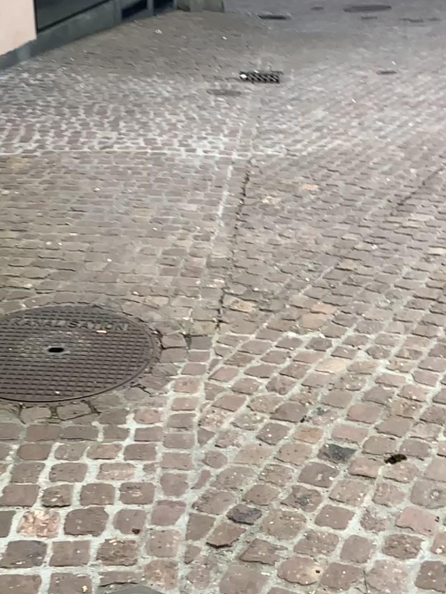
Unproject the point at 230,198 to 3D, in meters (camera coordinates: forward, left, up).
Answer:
(4.74, -0.04, 0.53)

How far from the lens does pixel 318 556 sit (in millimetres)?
2166

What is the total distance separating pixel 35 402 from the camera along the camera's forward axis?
2871 millimetres

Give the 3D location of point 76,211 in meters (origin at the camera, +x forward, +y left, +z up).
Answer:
(4.57, 0.75, 0.44)

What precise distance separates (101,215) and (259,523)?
253 cm

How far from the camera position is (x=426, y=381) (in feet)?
9.48

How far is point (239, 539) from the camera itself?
88.5 inches

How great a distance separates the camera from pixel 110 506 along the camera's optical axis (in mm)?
2388

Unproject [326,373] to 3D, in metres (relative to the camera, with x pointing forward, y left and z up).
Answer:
(3.00, -0.35, -0.26)

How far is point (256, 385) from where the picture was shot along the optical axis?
2953 millimetres

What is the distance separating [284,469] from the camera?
2.51 m

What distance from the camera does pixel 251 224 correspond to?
4396 mm

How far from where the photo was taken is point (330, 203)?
4.62 meters
